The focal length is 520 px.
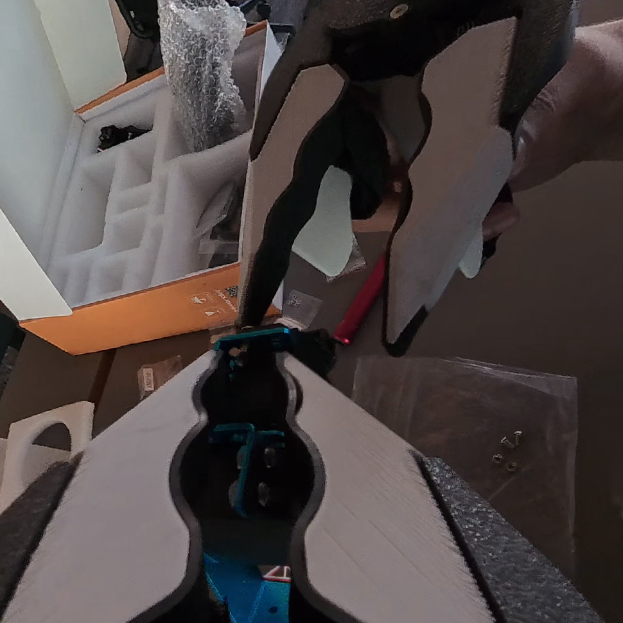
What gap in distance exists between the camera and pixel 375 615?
0.207 ft

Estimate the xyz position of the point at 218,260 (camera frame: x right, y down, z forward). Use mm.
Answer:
(-104, -51, 571)

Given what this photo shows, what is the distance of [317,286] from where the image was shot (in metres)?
0.54

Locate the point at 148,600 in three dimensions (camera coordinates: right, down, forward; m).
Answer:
(-0.022, 0.038, 0.061)

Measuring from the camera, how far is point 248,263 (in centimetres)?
16.9

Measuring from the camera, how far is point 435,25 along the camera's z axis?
0.19 m

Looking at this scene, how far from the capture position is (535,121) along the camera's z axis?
22.7cm

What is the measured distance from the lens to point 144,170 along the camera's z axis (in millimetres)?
665

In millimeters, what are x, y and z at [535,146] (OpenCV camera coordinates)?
(87, -63, 234)

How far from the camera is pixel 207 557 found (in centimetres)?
14.0

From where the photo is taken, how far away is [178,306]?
1.710 feet

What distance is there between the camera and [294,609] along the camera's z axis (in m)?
0.07
